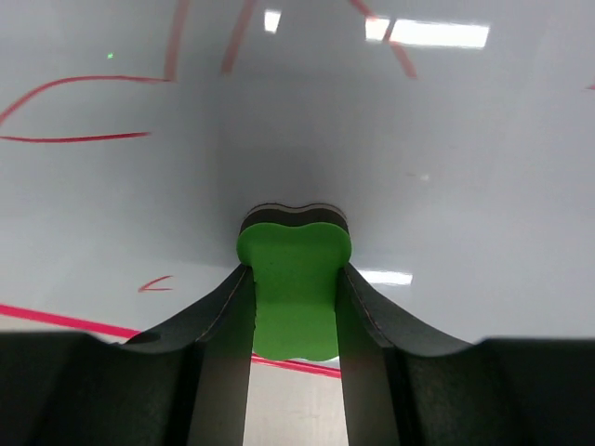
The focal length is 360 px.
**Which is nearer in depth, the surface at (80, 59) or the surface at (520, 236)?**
surface at (80, 59)

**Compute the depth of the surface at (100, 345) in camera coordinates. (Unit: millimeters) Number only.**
39

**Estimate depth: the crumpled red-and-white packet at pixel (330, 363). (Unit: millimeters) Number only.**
not in frame

